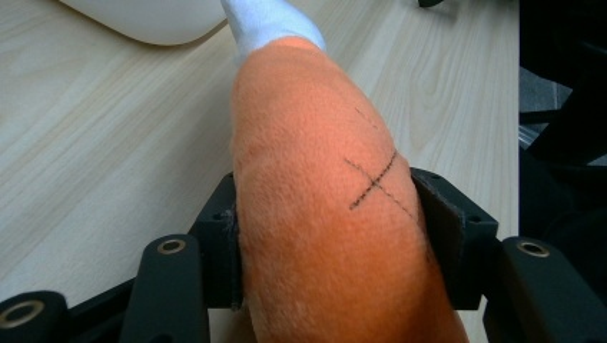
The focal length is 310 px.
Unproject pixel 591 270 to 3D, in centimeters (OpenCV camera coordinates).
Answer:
(21.1, 7.3, 22.4)

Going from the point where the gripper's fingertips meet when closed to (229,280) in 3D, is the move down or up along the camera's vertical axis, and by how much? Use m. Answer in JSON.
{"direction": "down", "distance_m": 0.019}

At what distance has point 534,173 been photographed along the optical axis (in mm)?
322

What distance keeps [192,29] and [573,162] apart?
0.491 meters

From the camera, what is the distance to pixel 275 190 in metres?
0.070

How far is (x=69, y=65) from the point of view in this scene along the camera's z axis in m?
0.141

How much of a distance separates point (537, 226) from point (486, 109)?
0.137m

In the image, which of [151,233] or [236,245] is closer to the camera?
[236,245]

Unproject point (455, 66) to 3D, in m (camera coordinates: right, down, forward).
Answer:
(0.116, -0.079, 0.232)

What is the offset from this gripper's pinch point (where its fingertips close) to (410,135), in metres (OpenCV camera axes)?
(0.053, -0.028, 0.069)

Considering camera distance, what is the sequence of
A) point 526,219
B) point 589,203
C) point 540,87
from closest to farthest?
1. point 526,219
2. point 589,203
3. point 540,87

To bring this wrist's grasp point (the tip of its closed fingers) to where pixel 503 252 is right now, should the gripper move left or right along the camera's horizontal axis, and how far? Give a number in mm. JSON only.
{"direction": "right", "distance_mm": 31}

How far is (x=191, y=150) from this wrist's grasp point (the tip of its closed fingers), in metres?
0.067

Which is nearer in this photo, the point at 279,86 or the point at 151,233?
the point at 279,86

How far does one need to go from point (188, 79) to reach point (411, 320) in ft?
0.474

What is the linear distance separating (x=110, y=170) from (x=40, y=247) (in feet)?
0.114

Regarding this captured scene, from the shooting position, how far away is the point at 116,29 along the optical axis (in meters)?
0.148

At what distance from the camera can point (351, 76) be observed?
0.192 metres

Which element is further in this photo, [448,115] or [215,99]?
[448,115]

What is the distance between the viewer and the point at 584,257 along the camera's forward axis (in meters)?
0.231

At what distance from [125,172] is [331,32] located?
6.12 inches

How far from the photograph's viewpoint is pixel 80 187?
11.7 cm

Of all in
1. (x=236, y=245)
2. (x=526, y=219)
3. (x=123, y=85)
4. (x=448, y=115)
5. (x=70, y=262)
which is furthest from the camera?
(x=526, y=219)

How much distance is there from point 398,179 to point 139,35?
0.140 metres

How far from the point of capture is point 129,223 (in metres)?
0.116

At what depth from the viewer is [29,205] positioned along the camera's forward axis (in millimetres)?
110

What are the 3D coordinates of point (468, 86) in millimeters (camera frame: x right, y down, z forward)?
(121, -61, 224)
